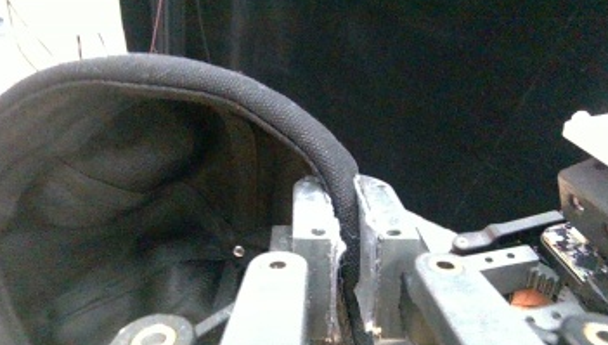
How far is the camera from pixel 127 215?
20.2 cm

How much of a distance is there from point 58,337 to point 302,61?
1238 mm

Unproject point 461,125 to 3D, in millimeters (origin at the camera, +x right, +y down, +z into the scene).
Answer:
(474, -140, 1136)

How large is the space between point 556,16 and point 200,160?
1020 millimetres

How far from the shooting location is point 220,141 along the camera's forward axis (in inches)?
7.50

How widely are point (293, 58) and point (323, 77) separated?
13.1cm

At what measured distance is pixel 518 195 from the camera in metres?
1.14

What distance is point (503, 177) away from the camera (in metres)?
1.14

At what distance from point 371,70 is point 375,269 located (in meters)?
1.19

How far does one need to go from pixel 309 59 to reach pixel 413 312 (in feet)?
4.27

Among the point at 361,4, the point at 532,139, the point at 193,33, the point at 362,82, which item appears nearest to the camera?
the point at 532,139

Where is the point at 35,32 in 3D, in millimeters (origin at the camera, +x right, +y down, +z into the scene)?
(-915, -478, 1284)

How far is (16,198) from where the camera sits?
0.540 feet

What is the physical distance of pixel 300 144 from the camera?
0.343 feet

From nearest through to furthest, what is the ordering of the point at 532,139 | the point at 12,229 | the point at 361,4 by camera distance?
the point at 12,229 < the point at 532,139 < the point at 361,4

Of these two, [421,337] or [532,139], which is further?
[532,139]

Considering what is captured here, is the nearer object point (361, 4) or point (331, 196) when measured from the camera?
point (331, 196)

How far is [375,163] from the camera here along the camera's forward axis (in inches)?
53.54

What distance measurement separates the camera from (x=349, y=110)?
1.31 meters

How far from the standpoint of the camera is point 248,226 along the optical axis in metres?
0.21

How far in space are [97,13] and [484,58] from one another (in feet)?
4.36

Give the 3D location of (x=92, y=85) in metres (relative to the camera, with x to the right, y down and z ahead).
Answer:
(-0.062, -0.025, 0.109)

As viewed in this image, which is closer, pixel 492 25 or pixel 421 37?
pixel 492 25
